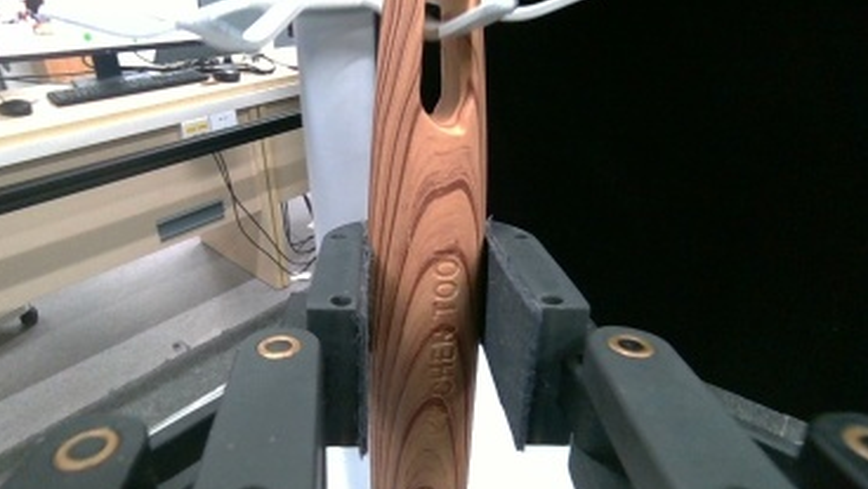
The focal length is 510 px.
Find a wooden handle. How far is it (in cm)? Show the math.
Position in the image: (430, 147)
Edges: (371, 236), (482, 236)
Size in the image = 482 - 371 = 111 px
Physical size ~ 2.1 cm
Depth = focal length * physical size / size in the image = 510 * 2.1 / 111 = 9.6 cm
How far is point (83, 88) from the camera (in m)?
1.454
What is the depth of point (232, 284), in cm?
190.2
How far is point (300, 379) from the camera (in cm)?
6.4
